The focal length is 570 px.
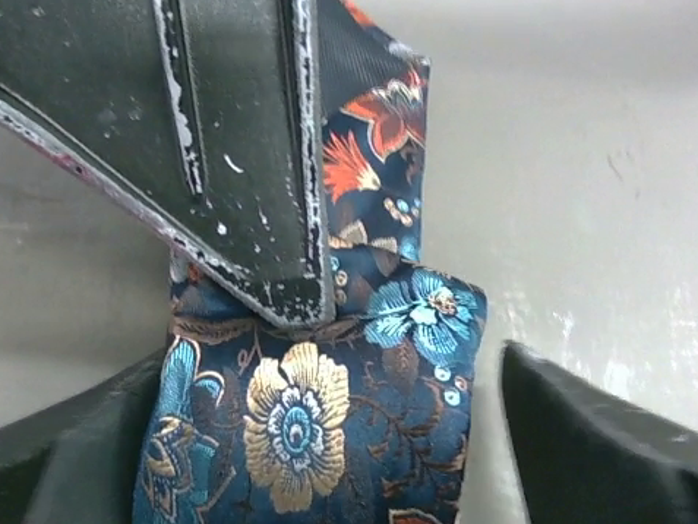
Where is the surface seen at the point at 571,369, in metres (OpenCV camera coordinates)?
(0.065, 0.031, 0.165)

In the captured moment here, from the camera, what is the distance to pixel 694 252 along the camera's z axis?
0.187 m

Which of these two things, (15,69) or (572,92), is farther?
(572,92)

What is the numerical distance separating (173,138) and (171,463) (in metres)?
0.060

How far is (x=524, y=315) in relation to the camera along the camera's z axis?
0.558ft

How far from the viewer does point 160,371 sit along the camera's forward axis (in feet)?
0.406

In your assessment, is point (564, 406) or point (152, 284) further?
point (152, 284)

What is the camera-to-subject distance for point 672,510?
70mm

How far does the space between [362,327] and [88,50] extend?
0.231ft

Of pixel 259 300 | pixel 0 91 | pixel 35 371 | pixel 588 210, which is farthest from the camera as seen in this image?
pixel 588 210

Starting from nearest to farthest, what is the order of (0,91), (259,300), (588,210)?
(0,91) < (259,300) < (588,210)

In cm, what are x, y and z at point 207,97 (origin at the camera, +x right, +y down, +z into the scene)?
(-2.5, -2.9, 10.2)

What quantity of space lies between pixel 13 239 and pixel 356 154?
0.324 feet

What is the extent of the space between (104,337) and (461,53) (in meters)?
0.152

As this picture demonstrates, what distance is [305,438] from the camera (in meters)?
0.106

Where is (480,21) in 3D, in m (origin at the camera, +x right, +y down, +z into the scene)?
(0.048, -0.088, 0.213)

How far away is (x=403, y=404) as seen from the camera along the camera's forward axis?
109mm

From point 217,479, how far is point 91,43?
8.0cm

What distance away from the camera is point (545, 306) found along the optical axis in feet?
0.565

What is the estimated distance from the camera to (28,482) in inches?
2.92

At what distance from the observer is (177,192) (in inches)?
4.11

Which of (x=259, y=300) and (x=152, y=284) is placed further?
(x=152, y=284)
